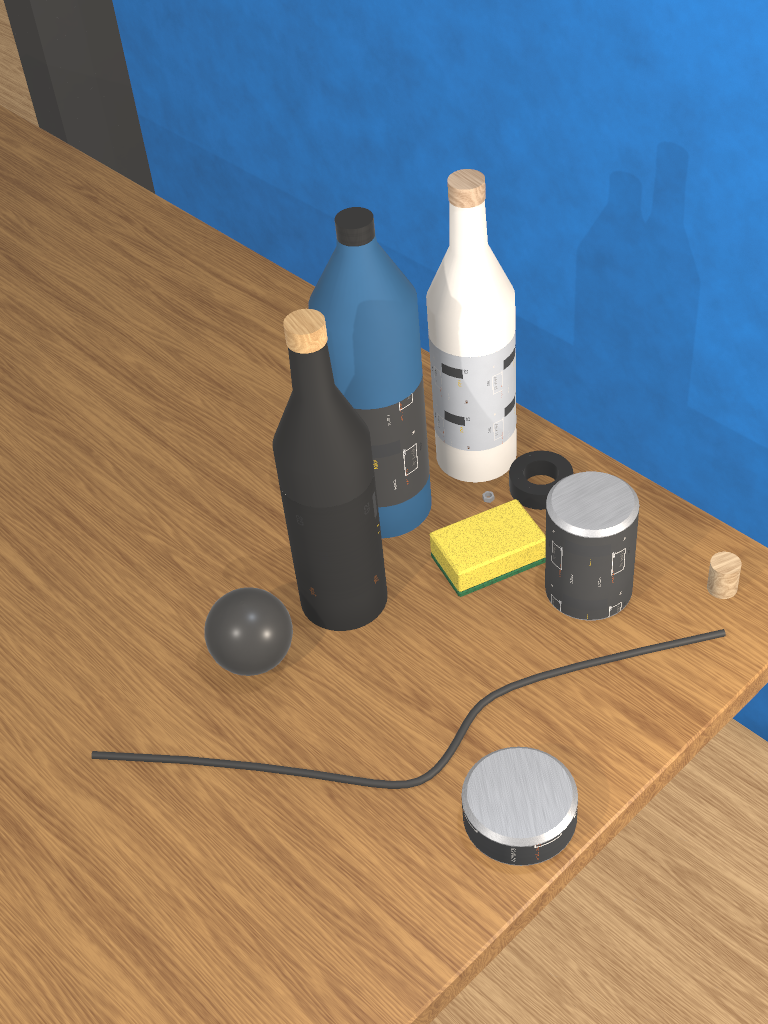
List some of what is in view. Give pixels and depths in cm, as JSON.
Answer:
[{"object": "bottle", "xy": [379, 364], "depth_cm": 110.5}]

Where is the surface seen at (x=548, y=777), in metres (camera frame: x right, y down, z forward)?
(0.121, 0.195, 1.018)

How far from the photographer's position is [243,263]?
1.562m

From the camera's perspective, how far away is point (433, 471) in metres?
1.303

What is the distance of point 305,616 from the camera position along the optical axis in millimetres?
1190

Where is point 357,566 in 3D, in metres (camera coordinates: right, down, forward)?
(-0.022, 0.044, 1.124)

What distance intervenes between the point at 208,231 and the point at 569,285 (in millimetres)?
444

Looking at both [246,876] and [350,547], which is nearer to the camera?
[246,876]

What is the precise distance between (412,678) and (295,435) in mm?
235

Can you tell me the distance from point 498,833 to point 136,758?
0.980ft

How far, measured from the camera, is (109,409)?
140.1 centimetres

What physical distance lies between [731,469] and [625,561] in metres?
0.600

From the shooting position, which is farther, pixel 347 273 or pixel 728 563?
pixel 728 563

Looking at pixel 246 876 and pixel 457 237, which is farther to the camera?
pixel 457 237

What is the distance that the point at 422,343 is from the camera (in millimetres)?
2013

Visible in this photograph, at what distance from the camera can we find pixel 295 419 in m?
1.032

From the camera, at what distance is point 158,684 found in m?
1.150

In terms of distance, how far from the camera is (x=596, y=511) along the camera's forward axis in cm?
109.9
